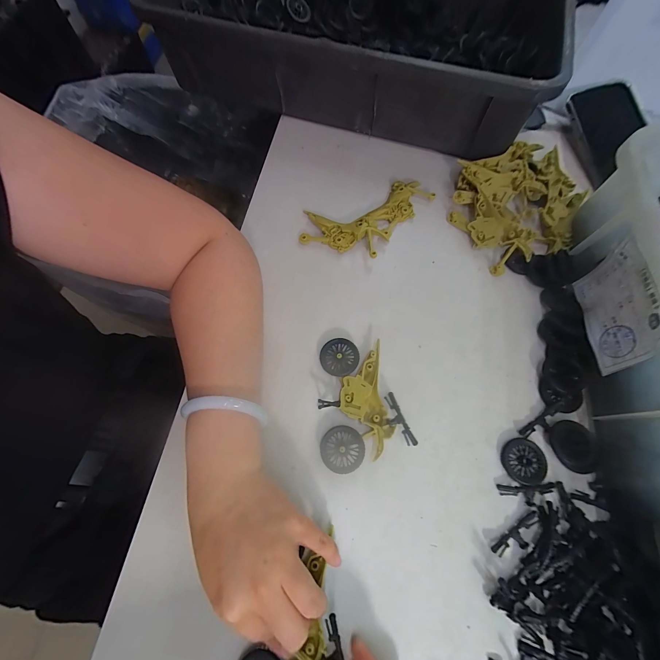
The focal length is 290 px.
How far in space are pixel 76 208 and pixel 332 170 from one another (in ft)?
1.018

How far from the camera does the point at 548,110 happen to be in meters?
0.428

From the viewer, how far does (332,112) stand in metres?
0.373

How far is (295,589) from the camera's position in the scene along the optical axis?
0.181 m

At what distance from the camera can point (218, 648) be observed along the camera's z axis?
21.6 cm

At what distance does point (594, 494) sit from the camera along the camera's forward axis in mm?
247

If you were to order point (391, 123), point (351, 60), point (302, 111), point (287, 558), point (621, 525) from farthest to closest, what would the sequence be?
point (302, 111)
point (391, 123)
point (351, 60)
point (621, 525)
point (287, 558)

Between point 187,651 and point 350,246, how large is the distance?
37.5cm

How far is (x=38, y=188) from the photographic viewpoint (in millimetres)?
164

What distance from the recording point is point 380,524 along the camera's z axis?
0.243 meters

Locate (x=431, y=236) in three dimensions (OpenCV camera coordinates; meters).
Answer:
(0.122, -0.113, 0.350)

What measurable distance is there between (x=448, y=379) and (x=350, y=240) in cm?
18.2

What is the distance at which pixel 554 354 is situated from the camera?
0.942 feet

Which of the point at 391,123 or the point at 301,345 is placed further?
the point at 391,123

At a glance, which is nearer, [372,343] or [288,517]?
[288,517]

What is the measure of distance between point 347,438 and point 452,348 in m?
0.140

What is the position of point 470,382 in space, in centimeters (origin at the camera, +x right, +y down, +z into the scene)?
(13.8, 5.2, 28.3)

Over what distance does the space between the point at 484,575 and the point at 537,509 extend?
0.069 m

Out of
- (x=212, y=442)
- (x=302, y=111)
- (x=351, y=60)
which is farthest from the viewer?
(x=302, y=111)

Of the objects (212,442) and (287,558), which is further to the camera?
(212,442)

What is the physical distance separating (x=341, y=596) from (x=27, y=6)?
1843 mm

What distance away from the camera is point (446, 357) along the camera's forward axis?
0.962ft

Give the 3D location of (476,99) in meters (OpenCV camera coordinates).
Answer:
(0.155, -0.244, 0.306)
